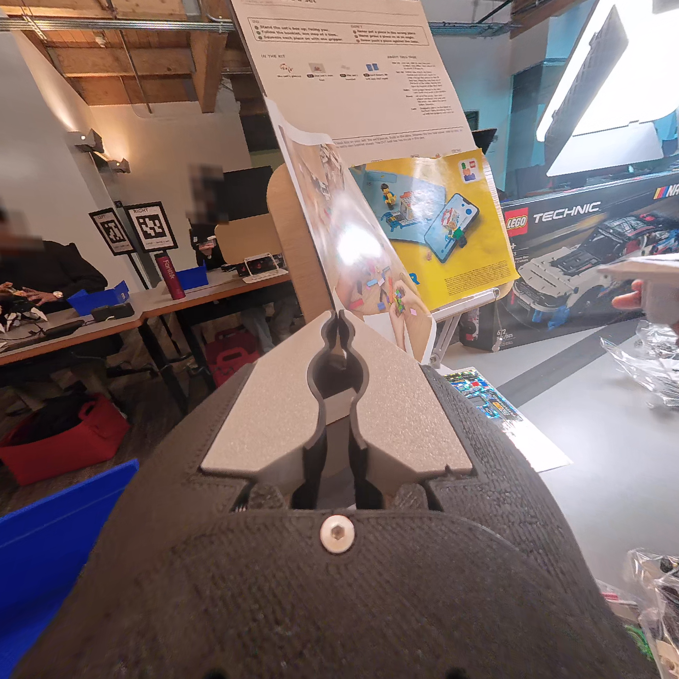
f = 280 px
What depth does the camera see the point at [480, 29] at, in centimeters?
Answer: Approx. 430.3 centimeters
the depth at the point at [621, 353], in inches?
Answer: Approx. 16.3 inches
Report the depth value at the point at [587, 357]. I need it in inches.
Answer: Approx. 19.6 inches
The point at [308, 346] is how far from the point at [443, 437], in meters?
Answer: Approx. 0.055 meters
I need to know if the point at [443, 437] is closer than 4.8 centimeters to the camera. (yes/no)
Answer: No
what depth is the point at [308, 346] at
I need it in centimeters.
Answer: Approx. 10.5 centimeters
